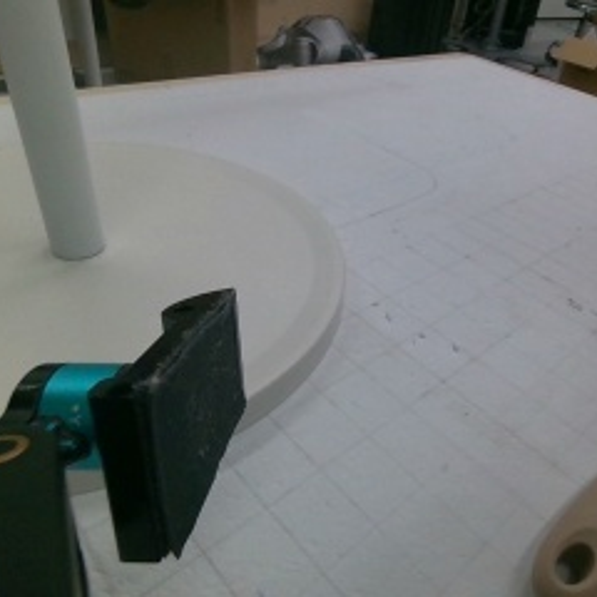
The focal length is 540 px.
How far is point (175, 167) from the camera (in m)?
0.278
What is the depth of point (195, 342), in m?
0.081
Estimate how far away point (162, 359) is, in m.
0.074
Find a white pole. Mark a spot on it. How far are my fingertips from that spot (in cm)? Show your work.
Where the fingertips would meet: pixel (421, 334), depth ~ 11.4 cm
White pole: pixel (63, 152), depth ~ 18.1 cm
Forward = object depth - fingertip depth = 18.1 - 11.4 = 6.7 cm
Right of the fingertips ~ -11.5 cm
Down from the fingertips ~ -5.7 cm
Straight-line distance = sqrt(forward**2 + right**2 + down**2) = sqrt(6.7**2 + (-11.5)**2 + (-5.7)**2) = 14.5 cm
